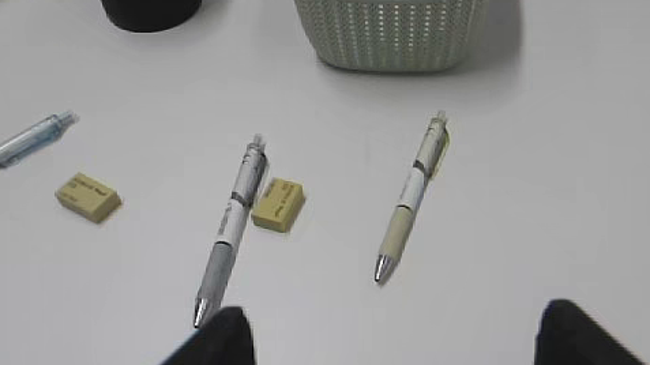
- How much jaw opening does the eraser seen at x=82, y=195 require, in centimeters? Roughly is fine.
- About 2 centimeters.
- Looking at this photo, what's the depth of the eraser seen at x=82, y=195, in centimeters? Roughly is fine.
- About 41 centimeters.
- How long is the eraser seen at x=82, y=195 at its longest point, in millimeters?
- About 33 millimeters.
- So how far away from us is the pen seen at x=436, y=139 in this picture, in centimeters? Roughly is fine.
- About 45 centimeters.
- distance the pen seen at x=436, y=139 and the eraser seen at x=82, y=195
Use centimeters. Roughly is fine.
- About 23 centimeters.
